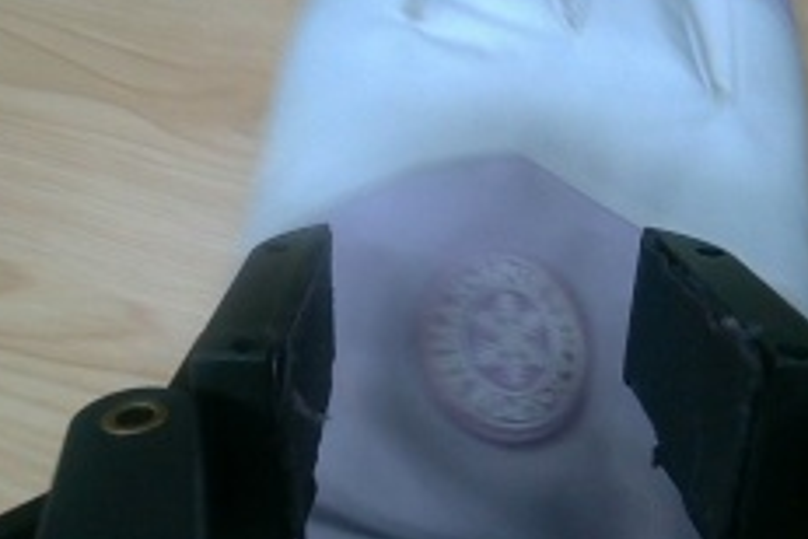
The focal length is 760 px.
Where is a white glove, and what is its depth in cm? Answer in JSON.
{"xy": [540, 99], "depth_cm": 13.5}
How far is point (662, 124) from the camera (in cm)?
13.6
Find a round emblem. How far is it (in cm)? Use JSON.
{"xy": [505, 351], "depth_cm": 11.0}
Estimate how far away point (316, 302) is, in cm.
9.0
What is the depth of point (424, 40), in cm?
14.3
